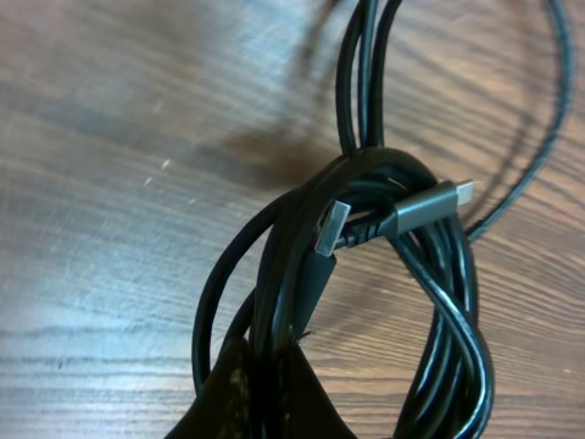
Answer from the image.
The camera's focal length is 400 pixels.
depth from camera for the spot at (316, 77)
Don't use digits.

Sixteen centimetres

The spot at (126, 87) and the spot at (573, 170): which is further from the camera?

The spot at (573, 170)

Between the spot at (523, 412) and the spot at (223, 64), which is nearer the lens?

The spot at (223, 64)

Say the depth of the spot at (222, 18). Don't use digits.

Fifteen centimetres

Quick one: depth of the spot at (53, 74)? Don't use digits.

Fourteen centimetres

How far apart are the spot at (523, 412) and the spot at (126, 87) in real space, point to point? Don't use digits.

Thirty-two centimetres

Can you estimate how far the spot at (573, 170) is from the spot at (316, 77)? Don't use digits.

Fifteen centimetres

